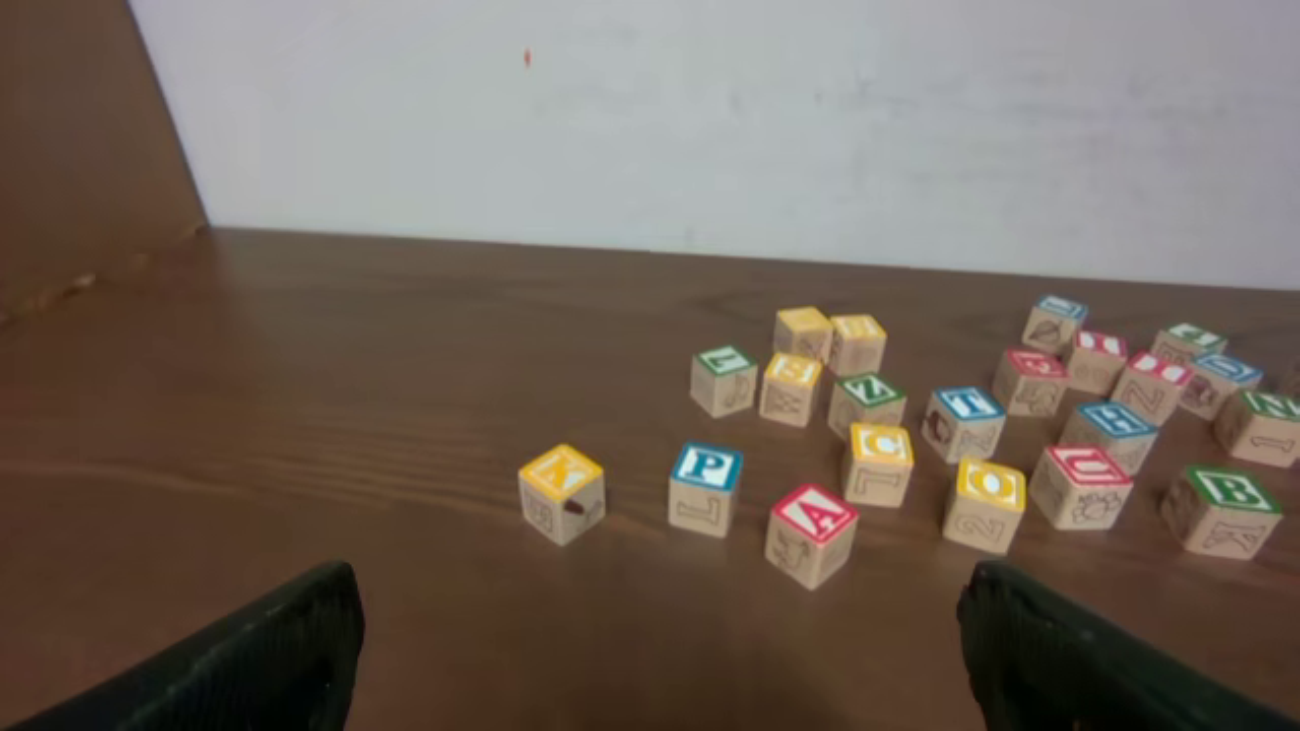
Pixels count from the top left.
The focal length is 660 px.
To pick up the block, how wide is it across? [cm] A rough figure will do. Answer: ~4 cm
